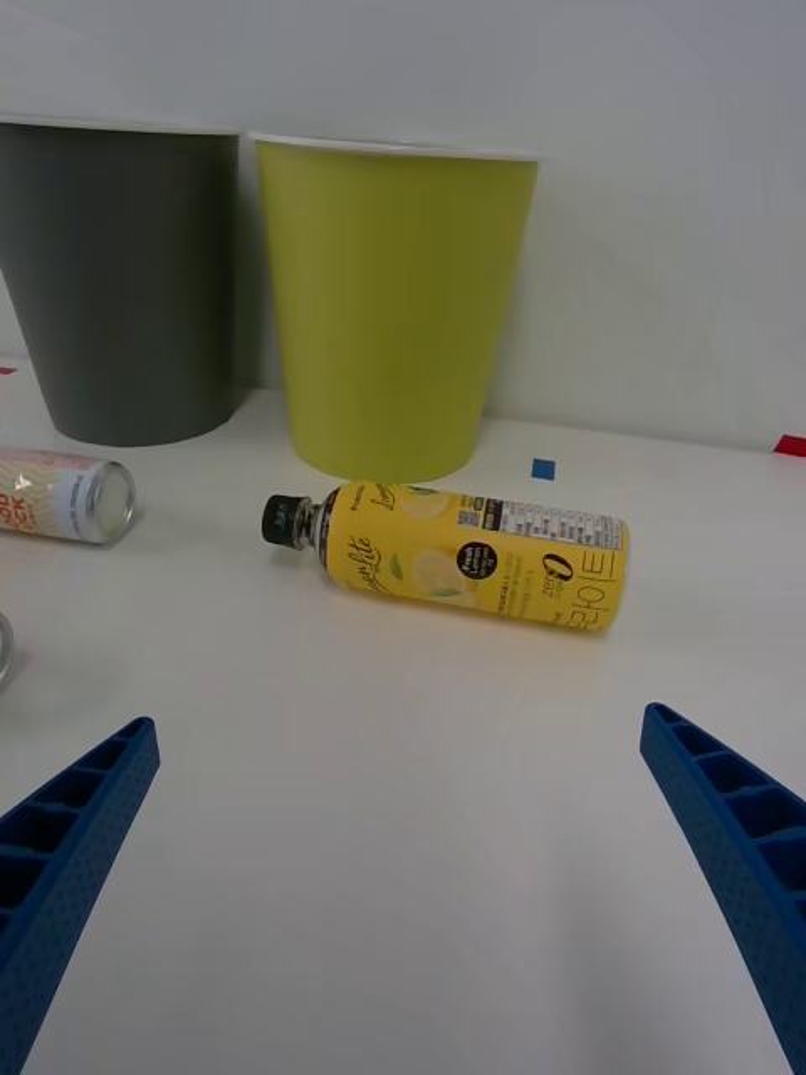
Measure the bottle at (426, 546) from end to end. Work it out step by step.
Physical size ≈ 20.5 cm
Endpoints: (262, 521), (624, 577)
Apparent size = √((624 - 262)² + (577 - 521)²) = 366 px
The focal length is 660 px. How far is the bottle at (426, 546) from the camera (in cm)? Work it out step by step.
Distance from the camera = focal length × physical size / apparent size = 660 × 20.5 / 366 = 37.0 cm
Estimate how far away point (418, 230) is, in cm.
40.7
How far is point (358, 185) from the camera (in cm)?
39.1
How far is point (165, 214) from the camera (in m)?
0.454
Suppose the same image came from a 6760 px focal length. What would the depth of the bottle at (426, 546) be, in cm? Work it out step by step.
Distance from the camera = focal length × physical size / apparent size = 6760 × 20.5 / 366 = 378.6 cm
